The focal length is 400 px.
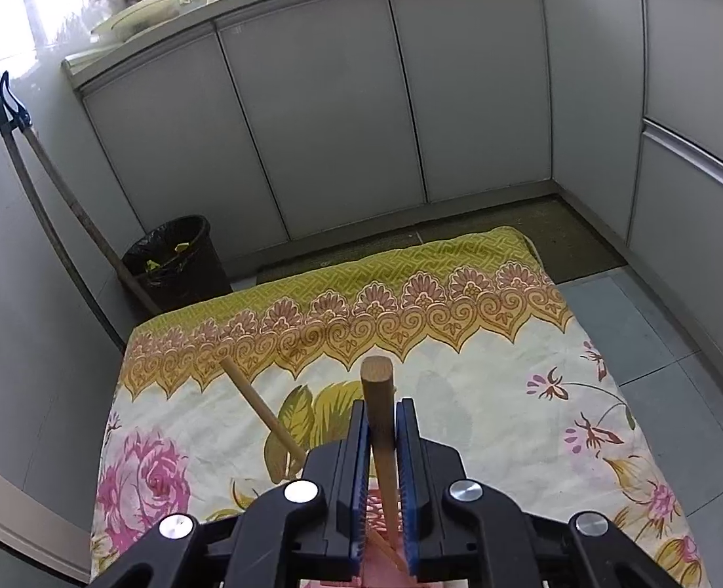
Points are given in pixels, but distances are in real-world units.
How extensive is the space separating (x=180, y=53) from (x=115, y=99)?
0.685ft

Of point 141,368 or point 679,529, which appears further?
point 141,368

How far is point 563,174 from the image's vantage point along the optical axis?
103.4 cm

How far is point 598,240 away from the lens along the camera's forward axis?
3.206 ft

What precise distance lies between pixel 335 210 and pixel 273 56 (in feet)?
1.501

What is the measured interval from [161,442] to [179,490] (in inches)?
2.82

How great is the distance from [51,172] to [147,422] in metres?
0.445

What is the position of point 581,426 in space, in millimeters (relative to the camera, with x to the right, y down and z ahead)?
(203, 122, 321)

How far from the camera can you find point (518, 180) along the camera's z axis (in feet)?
3.661

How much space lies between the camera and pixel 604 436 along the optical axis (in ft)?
1.002

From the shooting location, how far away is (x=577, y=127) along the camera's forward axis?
87.3cm

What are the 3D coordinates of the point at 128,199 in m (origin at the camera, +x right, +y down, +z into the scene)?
(-0.651, -0.269, 0.971)

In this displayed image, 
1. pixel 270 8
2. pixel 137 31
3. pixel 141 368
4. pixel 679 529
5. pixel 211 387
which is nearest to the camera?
pixel 679 529

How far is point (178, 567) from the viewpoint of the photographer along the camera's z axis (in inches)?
1.92

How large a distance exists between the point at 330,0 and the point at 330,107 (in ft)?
0.909

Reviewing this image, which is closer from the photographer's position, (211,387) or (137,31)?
(211,387)

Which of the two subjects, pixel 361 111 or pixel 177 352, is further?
pixel 361 111

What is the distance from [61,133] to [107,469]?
77.8cm

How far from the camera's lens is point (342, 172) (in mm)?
1033

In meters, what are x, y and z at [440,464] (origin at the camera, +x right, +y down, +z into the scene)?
(0.017, 0.037, 0.082)

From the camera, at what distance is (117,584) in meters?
0.043

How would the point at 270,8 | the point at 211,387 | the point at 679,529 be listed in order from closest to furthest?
the point at 679,529 → the point at 211,387 → the point at 270,8

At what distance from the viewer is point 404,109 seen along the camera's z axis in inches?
37.18
